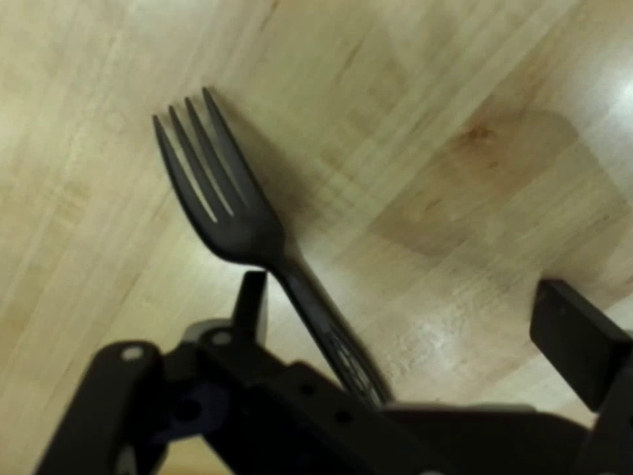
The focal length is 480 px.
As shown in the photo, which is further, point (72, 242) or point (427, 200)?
point (72, 242)

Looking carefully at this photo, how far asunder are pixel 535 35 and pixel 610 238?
0.212 ft

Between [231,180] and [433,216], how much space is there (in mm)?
61

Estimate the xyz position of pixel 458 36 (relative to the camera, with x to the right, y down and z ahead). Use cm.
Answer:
(3.4, -4.8, 11.7)

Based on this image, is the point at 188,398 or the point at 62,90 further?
the point at 62,90

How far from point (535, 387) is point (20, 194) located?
0.634 feet

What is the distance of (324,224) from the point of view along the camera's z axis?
151mm

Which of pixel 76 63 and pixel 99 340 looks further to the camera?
pixel 99 340

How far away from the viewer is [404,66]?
0.401ft

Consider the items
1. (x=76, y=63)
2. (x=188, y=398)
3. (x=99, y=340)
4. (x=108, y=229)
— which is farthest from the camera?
(x=99, y=340)

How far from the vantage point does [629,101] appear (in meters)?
0.120

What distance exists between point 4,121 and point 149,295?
0.239ft

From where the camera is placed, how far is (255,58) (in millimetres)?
126

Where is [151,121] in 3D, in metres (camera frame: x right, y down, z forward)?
(-0.048, -0.033, 0.140)

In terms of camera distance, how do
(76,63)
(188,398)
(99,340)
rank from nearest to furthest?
(188,398), (76,63), (99,340)

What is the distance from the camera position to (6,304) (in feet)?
0.625

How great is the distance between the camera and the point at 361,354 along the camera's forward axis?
18.1 cm

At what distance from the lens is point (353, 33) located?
0.120 metres

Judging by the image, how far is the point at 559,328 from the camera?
0.145m

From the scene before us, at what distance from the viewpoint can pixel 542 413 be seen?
94 millimetres

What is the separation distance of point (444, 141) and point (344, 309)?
6.9cm

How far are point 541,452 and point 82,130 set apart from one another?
0.142m

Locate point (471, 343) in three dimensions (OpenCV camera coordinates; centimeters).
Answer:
(5.5, 3.7, 17.1)
